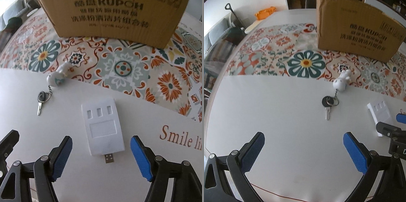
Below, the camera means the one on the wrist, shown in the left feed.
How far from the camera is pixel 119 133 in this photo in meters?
0.132

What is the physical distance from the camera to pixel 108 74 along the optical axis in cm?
17.0

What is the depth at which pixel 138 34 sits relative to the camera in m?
0.154

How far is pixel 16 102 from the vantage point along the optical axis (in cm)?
18.2

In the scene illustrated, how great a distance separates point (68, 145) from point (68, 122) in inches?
2.49

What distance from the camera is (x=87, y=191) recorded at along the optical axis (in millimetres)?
127

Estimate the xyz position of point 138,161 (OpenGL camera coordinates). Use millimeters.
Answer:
(36, -57, -83)

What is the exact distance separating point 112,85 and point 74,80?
6.5 centimetres

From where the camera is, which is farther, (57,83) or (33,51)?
(33,51)

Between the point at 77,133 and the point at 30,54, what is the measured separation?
24.3 cm

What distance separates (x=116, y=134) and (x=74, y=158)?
0.080 m

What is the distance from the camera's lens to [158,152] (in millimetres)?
133

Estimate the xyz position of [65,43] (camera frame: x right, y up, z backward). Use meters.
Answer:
(-0.080, 0.132, -0.201)

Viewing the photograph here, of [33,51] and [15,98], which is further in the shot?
[33,51]

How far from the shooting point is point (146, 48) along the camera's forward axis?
0.177 metres

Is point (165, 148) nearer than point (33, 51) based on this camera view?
Yes

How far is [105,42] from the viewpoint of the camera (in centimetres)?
18.9

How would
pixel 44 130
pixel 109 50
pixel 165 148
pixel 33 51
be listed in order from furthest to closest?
pixel 33 51, pixel 109 50, pixel 44 130, pixel 165 148

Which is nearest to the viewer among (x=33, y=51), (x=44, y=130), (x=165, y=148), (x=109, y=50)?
(x=165, y=148)

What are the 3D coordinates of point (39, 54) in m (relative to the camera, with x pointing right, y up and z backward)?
(-0.148, 0.118, -0.204)

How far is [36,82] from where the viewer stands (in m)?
0.185

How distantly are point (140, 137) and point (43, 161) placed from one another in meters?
0.133

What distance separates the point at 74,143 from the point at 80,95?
3.02 inches
